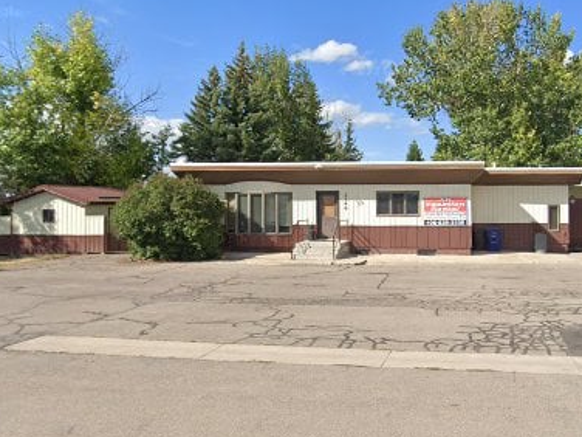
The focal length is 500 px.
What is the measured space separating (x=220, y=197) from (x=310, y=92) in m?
21.9

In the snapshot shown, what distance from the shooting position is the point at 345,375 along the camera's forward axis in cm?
632

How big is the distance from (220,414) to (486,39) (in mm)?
30883

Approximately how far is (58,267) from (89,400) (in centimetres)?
1604

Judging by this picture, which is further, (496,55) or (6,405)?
(496,55)

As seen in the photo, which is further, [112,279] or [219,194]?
[219,194]

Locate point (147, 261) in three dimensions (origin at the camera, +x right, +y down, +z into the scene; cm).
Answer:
(-515, 160, 2165)

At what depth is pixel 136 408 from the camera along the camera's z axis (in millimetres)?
5759

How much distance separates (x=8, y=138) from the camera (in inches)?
1262

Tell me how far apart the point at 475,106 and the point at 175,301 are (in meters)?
23.9

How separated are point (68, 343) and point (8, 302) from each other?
5.03 m

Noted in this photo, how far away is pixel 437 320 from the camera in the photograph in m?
9.18

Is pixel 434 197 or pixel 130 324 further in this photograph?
pixel 434 197

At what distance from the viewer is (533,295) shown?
443 inches

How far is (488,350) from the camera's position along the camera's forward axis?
699cm

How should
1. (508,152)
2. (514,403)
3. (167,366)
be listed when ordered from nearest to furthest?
(514,403) → (167,366) → (508,152)

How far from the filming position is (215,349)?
801 cm

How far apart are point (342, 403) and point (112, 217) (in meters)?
19.6

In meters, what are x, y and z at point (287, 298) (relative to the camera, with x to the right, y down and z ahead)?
(0.06, 1.85, 12.25)

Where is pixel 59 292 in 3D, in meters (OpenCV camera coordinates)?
(-5.46, 1.79, 14.53)

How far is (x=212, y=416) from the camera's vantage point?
535 cm

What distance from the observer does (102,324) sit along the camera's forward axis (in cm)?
1021

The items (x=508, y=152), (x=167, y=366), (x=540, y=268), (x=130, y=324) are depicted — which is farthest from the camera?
(x=508, y=152)
